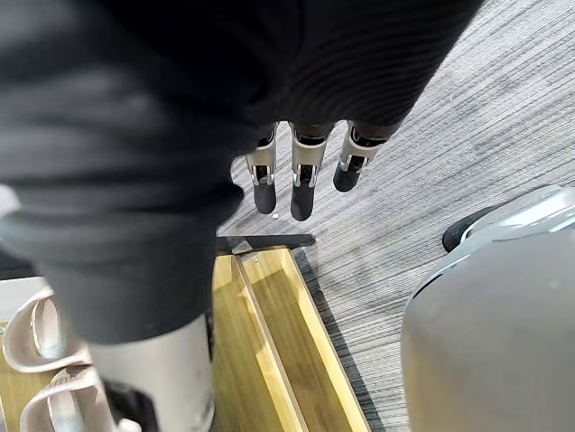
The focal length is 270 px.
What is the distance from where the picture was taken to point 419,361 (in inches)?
5.55

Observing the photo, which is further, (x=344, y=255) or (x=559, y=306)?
(x=344, y=255)

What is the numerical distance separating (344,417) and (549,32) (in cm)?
74.3

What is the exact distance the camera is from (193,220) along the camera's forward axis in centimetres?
5.4

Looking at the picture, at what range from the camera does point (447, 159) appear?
51.0 centimetres

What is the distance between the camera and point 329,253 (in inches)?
24.54

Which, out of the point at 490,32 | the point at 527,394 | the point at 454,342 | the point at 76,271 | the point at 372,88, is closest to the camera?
the point at 76,271

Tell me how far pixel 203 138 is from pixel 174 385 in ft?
0.188

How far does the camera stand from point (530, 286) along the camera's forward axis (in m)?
0.129

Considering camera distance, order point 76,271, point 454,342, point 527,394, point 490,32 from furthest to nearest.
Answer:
point 490,32
point 454,342
point 527,394
point 76,271

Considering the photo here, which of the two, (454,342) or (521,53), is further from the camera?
(521,53)

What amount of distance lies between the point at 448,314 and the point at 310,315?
43.9 centimetres

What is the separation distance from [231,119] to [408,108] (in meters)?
0.070

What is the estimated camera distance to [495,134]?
1.562ft

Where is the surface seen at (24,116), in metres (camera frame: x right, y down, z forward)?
(-0.039, -0.015, 0.039)

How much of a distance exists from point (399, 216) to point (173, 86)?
56.0 cm

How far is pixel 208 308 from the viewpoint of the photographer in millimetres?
70

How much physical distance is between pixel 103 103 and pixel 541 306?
171 mm

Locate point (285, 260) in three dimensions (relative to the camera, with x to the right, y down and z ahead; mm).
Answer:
(-5, 99, 583)

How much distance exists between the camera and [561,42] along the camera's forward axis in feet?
1.422

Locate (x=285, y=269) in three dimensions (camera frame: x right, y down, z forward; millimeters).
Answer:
(-4, 117, 577)

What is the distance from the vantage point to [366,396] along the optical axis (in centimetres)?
57.2
